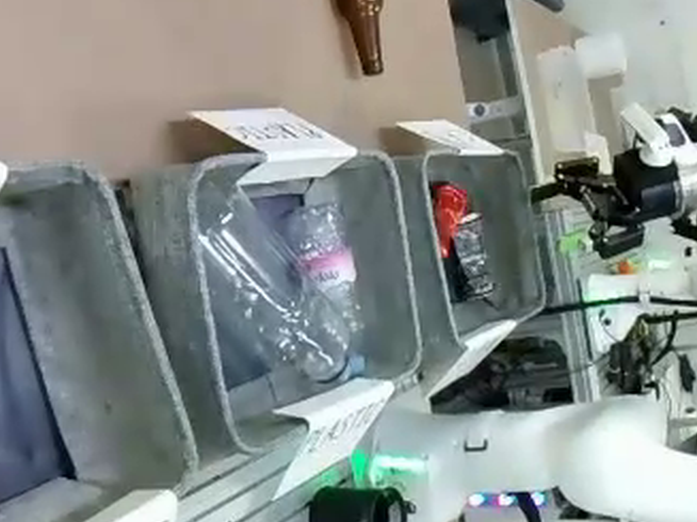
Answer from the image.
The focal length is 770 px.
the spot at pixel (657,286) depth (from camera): 192.1 centimeters
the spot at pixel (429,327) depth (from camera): 82.9 centimeters
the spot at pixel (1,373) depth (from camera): 48.8 centimeters
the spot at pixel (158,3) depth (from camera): 66.3 centimeters
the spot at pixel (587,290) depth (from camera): 197.1 centimeters
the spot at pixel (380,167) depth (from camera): 75.5 centimeters
